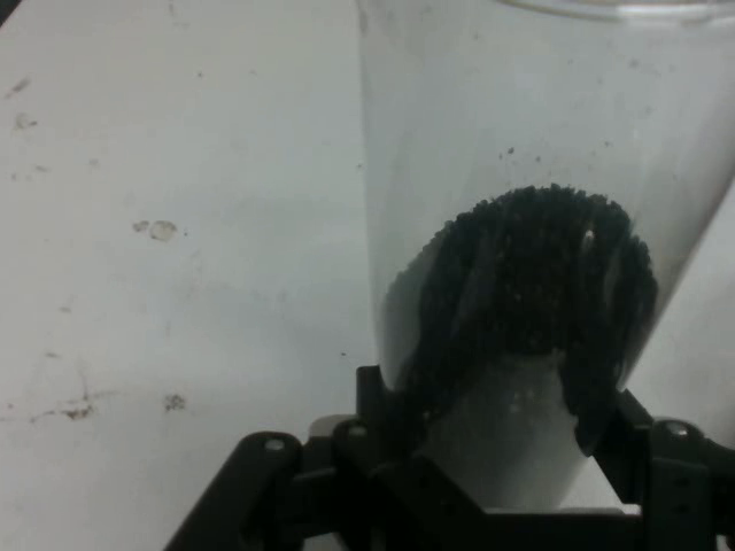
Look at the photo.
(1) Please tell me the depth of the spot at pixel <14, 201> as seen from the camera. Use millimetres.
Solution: 347
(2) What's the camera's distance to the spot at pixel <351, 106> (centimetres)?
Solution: 39.0
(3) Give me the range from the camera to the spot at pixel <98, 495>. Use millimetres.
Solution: 242
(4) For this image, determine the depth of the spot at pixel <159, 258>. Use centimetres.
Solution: 31.7
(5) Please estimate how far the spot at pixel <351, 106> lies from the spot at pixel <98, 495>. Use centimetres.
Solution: 24.1
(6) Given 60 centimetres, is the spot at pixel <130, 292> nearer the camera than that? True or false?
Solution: True.
